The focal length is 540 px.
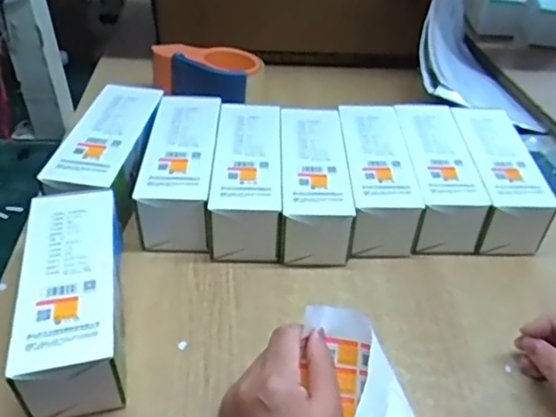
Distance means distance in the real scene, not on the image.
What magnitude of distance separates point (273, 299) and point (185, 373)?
4.22 inches

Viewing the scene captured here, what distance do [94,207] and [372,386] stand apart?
0.286 m

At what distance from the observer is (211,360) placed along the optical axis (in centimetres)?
47.2

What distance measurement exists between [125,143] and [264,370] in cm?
30.1

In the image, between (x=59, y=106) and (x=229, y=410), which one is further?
(x=59, y=106)

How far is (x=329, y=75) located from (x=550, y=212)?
439 mm

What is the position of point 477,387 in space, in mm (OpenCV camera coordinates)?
(170, 153, 459)

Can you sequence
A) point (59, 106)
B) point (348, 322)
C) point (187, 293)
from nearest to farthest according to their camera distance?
point (348, 322) → point (187, 293) → point (59, 106)

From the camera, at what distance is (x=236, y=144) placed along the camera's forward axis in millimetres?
579

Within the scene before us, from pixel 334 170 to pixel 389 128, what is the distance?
4.09 inches

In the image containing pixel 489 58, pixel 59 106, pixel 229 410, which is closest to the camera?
pixel 229 410

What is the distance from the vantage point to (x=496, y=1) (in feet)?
3.283

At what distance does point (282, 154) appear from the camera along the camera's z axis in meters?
0.569

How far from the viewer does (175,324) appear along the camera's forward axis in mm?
497

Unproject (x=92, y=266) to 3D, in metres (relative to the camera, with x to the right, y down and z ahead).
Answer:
(-0.147, 0.046, 0.447)

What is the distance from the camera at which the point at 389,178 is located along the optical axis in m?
0.551

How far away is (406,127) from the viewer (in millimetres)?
618

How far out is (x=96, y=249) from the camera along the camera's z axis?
460 millimetres

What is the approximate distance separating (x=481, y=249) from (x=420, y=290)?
0.095 metres

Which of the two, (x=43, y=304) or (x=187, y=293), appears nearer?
(x=43, y=304)

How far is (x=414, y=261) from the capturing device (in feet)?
1.849

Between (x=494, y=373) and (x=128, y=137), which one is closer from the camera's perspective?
(x=494, y=373)

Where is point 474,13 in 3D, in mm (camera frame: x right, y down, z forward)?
(354, -352, 950)
